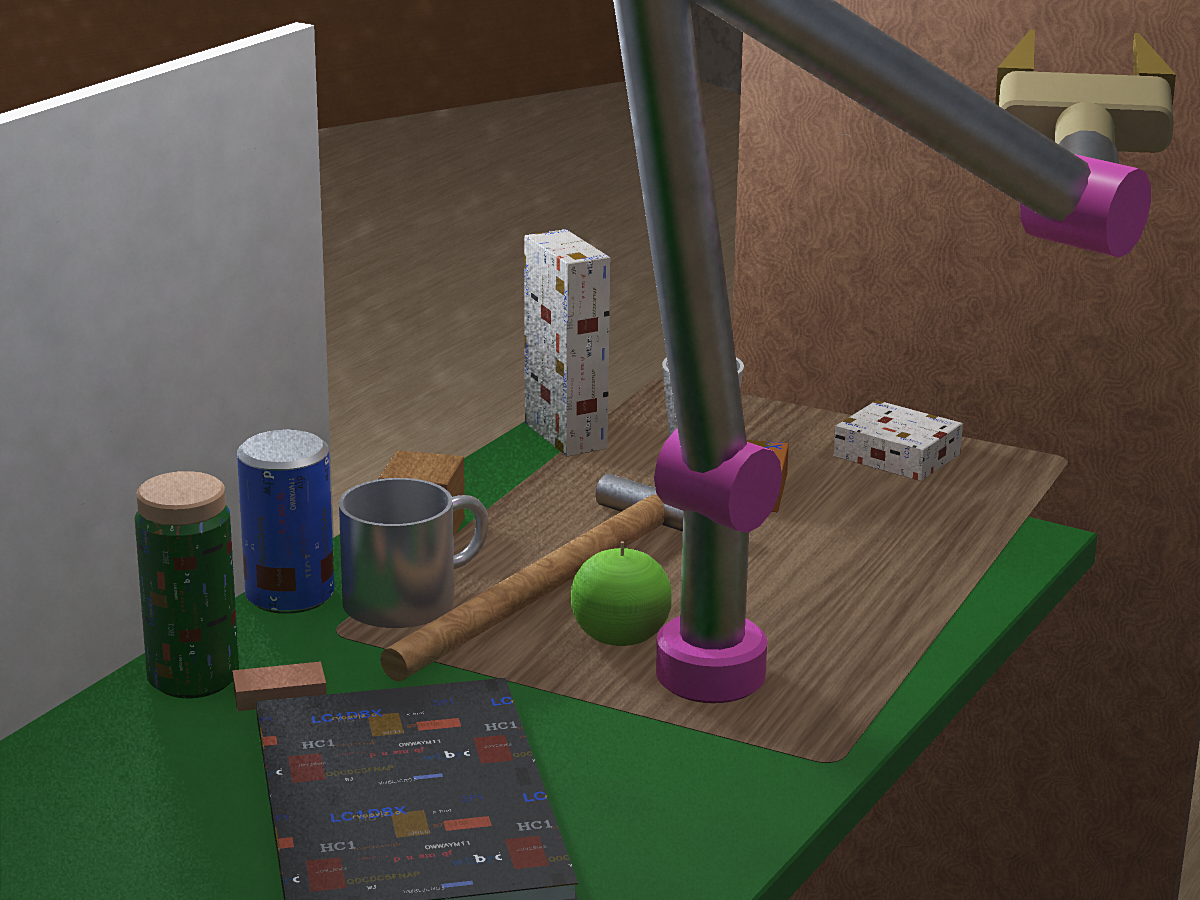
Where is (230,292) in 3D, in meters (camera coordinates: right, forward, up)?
(-0.331, 2.041, 0.141)

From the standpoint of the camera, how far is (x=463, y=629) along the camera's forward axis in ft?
5.29

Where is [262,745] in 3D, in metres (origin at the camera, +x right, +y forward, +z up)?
(-0.219, 1.478, -0.192)

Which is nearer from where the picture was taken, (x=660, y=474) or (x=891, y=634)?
(x=660, y=474)

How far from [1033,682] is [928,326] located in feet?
1.26

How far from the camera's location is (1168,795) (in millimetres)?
2276

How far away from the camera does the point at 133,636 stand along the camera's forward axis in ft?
6.66

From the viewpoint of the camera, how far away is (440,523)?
1636 millimetres

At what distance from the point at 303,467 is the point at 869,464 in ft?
1.74

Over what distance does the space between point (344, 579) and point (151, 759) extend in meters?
0.23

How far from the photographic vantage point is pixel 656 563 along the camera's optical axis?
1620 millimetres

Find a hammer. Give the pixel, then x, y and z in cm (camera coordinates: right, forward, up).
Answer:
[535,576], at (-4.8, 167.7, -9.3)

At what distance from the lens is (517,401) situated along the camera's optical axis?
3.96 metres

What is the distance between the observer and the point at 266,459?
1624mm

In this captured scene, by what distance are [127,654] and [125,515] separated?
0.13m

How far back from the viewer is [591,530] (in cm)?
174.6

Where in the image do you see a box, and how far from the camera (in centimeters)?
(898, 440), 190.0 centimeters

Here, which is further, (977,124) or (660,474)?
(660,474)

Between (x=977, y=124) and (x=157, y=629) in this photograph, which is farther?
(x=157, y=629)
